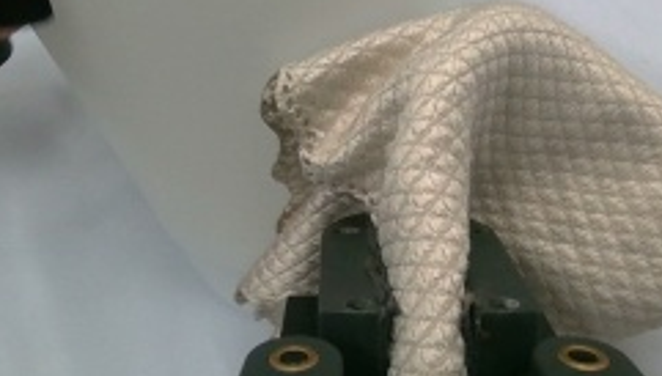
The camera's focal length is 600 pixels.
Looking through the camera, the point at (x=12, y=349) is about 17.2 cm away.
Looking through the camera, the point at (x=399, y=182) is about 8.5 cm away.
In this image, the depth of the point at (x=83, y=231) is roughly 19.9 cm.
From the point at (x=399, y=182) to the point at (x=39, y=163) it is 18.9 cm.
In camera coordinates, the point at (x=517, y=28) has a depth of 8.9 cm.
